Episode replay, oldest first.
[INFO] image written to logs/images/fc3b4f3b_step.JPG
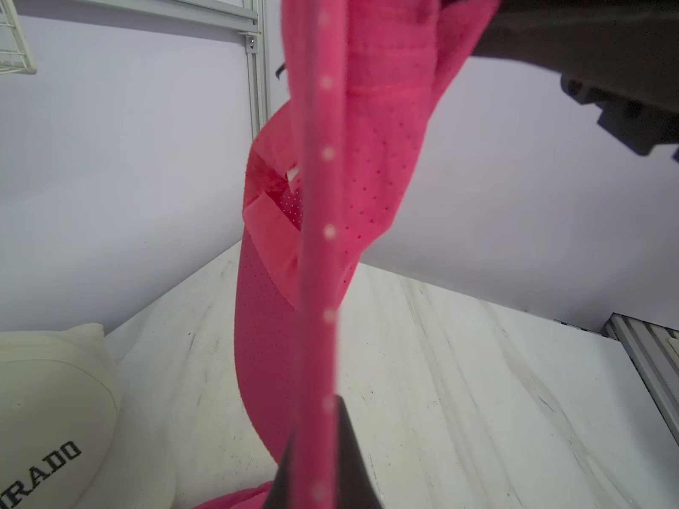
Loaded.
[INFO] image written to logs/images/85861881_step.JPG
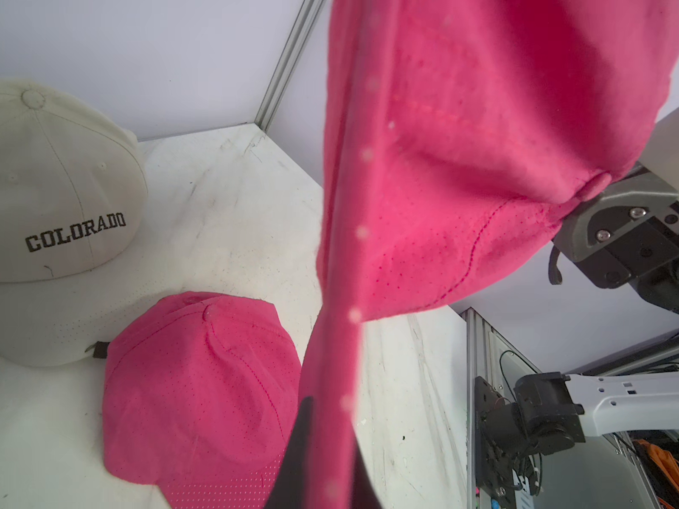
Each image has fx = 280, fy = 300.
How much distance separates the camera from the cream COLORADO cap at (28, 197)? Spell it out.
Twenty-two centimetres.

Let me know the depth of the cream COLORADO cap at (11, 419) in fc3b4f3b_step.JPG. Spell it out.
Twenty centimetres.

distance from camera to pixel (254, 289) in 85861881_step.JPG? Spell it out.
Forty-one centimetres.

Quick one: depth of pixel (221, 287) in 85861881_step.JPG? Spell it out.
Thirty-eight centimetres.

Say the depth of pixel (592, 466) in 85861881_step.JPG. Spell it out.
Sixty-seven centimetres.

